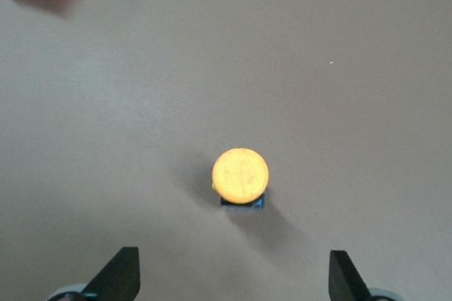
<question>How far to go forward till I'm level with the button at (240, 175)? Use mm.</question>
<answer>53</answer>
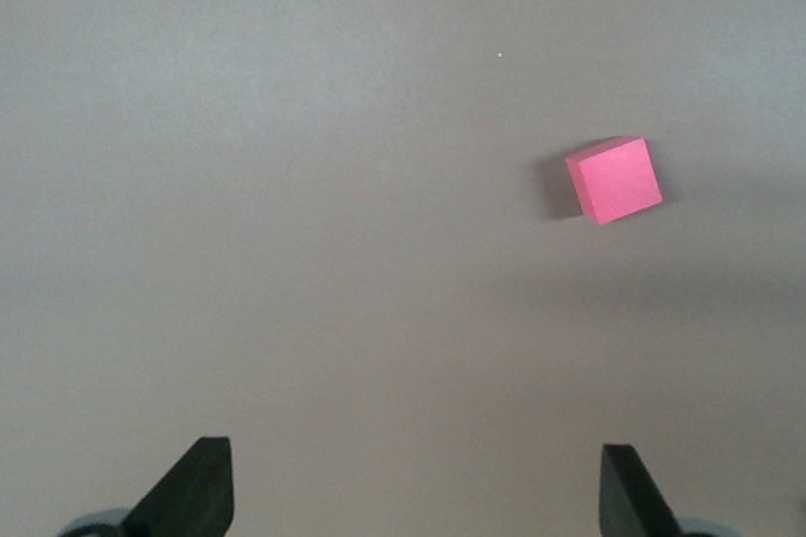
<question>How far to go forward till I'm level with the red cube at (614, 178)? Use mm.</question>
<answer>385</answer>
